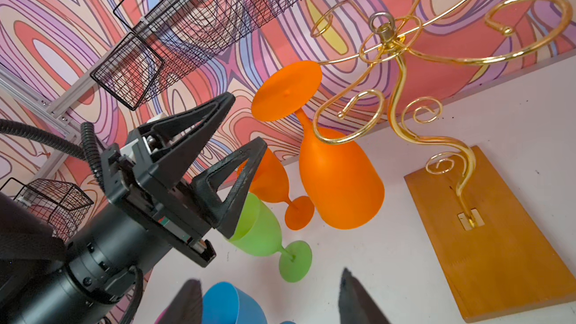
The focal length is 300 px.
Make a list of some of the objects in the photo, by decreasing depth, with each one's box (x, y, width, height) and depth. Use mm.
- orange plastic wine glass: [250, 150, 65, 80]; 550 mm
- green plastic wine glass: [229, 193, 83, 90]; 470 mm
- orange plastic wine glass: [252, 61, 132, 169]; 328 mm

